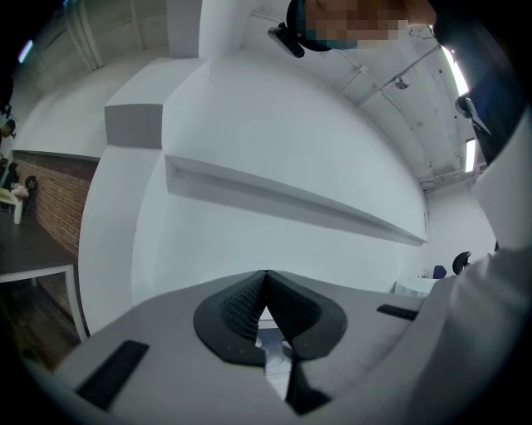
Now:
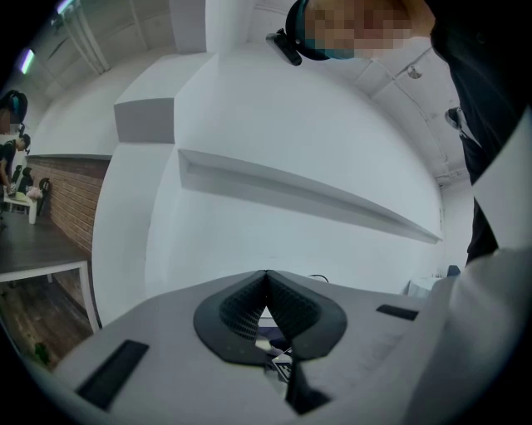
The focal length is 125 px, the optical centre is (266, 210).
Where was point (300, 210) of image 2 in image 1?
[284, 216]
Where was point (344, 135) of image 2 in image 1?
[329, 144]
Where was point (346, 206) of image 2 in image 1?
[330, 212]
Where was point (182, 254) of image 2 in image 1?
[168, 259]
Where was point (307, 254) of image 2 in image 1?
[291, 259]
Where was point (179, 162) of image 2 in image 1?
[165, 167]
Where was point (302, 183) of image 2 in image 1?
[287, 190]
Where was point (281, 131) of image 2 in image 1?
[267, 139]
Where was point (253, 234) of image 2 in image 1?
[238, 239]
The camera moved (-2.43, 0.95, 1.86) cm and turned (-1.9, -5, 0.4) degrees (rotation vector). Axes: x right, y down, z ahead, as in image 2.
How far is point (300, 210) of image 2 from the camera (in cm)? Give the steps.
In image 1: (284, 216)
Lens distortion: small
Corrected for the turn = (284, 216) rotated by (1.9, 5, -0.4) degrees = (295, 212)
Disparity in x = 295 - 300 = -5 px, too small to triangulate
Depth by eye ≈ 73.8 cm
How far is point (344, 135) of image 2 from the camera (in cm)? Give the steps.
In image 1: (329, 144)
Lens distortion: too large to triangulate
Depth by eye ≈ 70.5 cm
